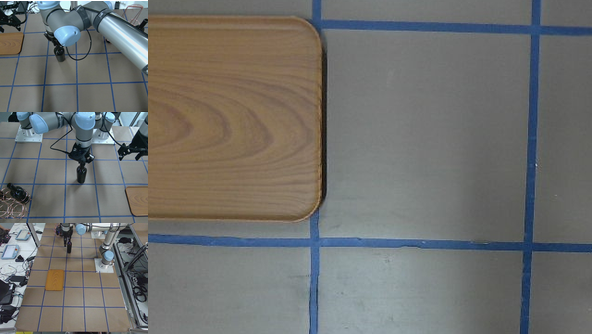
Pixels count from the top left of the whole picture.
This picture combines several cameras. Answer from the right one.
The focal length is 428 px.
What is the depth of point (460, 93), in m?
0.47
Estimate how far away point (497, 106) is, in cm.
47.6
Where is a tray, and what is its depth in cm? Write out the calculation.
Position in the image: (217, 114)
Opposite edges: (230, 17), (230, 219)
Size in pixels = 219 − 17 = 202 px
Actual size ≈ 22.1 cm
Distance = focal length × actual size / size in pixels = 428 × 22.1 / 202 = 46.8 cm
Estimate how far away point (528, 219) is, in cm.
48.4
